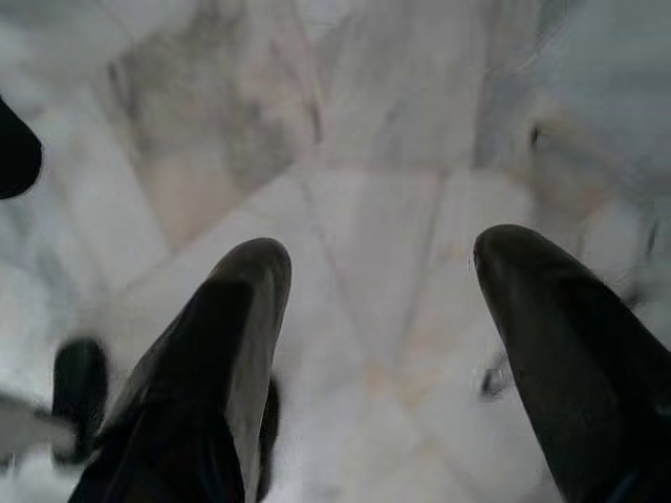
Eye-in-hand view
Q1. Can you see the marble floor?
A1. Yes

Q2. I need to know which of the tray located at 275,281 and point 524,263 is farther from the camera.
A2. I can't spot any tray.

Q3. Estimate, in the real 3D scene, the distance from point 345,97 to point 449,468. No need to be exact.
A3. Close to 60 cm.

